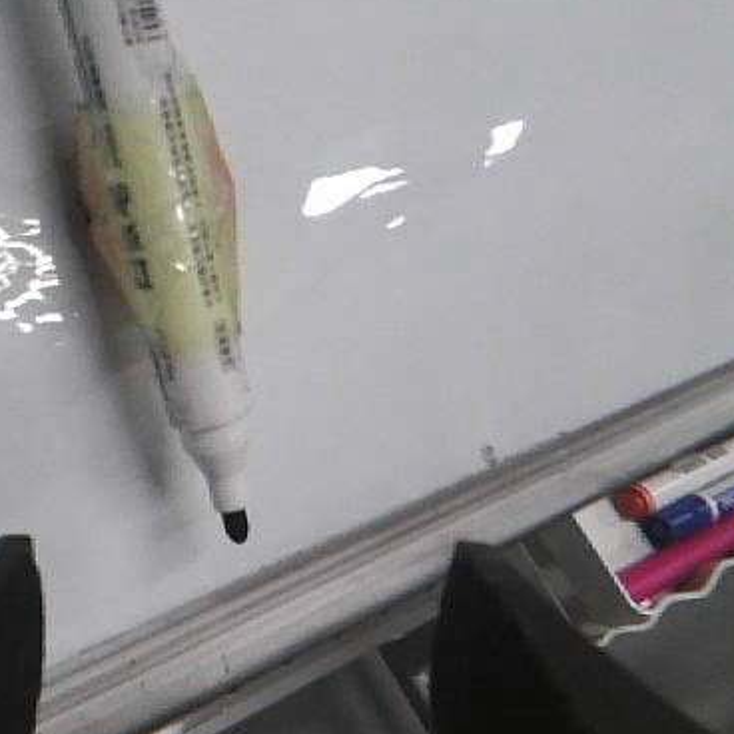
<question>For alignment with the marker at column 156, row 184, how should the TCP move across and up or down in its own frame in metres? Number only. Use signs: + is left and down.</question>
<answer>(0.01, -0.04)</answer>
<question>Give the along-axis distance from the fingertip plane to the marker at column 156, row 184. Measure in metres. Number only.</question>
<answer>0.06</answer>
